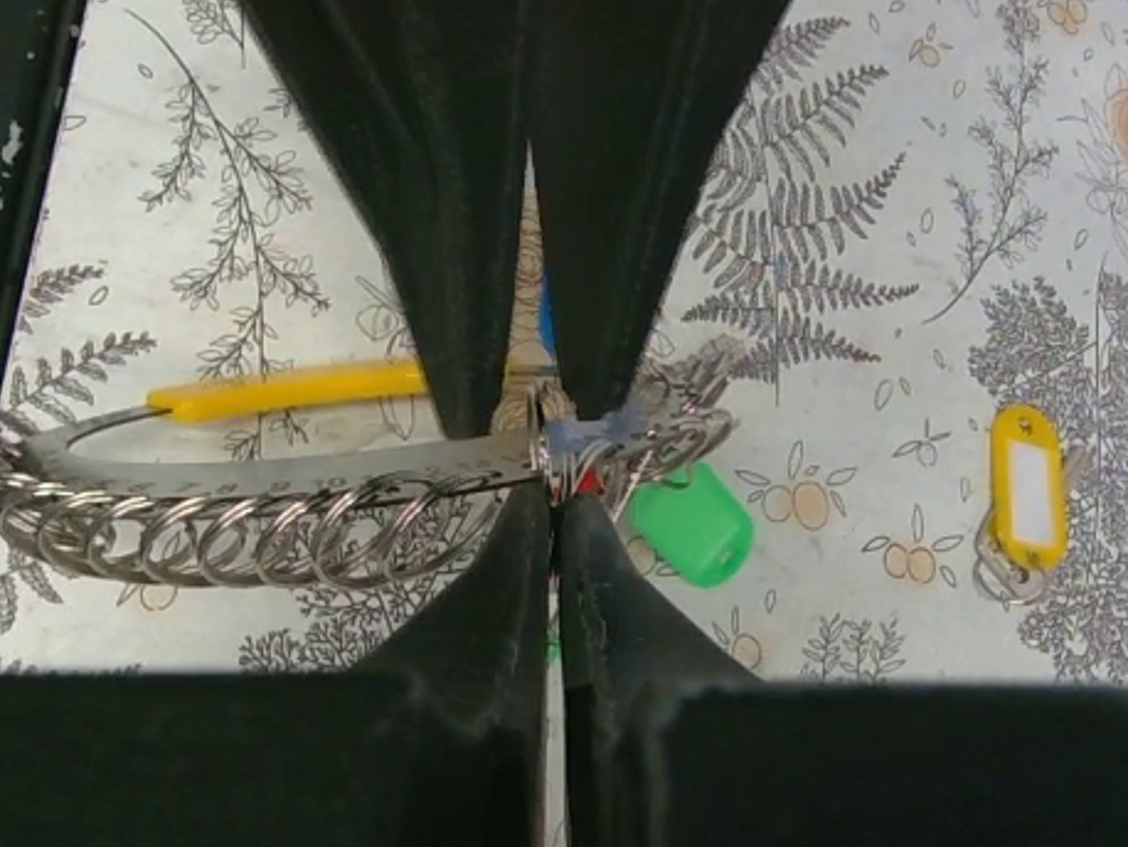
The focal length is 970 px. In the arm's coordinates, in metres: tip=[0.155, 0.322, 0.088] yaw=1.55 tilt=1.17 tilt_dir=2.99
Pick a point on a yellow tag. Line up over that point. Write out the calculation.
Yellow tag: pixel (1028, 451)
Where the gripper would land: (460, 567)
Offset right in the image ≈ 0.164 m
Offset up in the image ≈ 0.036 m
Image right, in the arm's axes = (cos(yaw), sin(yaw)) = (cos(1.55), sin(1.55)) = (0.021, 1.000)
Image up, in the arm's axes = (-sin(yaw), cos(yaw)) = (-1.000, 0.021)
Move = offset right × image right + offset up × image up = 0.164 × (0.021, 1.000) + 0.036 × (-1.000, 0.021) = (-0.033, 0.165) m
Goal = tip + move = (0.155, 0.322) + (-0.033, 0.165) = (0.122, 0.487) m
Length of the move = √((-0.033)² + 0.165²) = 0.168 m
Lined up before moving (within 0.02 m)? 0.168 ≥ 0.02, so no
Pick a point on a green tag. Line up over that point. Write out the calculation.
Green tag: pixel (688, 513)
Where the gripper would land: (460, 567)
Offset right in the image ≈ 0.053 m
Offset up in the image ≈ 0.013 m
Image right, in the arm's axes = (cos(yaw), sin(yaw)) = (cos(1.55), sin(1.55)) = (0.021, 1.000)
Image up, in the arm's axes = (-sin(yaw), cos(yaw)) = (-1.000, 0.021)
Move = offset right × image right + offset up × image up = 0.053 × (0.021, 1.000) + 0.013 × (-1.000, 0.021) = (-0.012, 0.053) m
Goal = tip + move = (0.155, 0.322) + (-0.012, 0.053) = (0.143, 0.375) m
Length of the move = √((-0.012)² + 0.053²) = 0.054 m
Lined up before moving (within 0.02 m)? 0.054 ≥ 0.02, so no
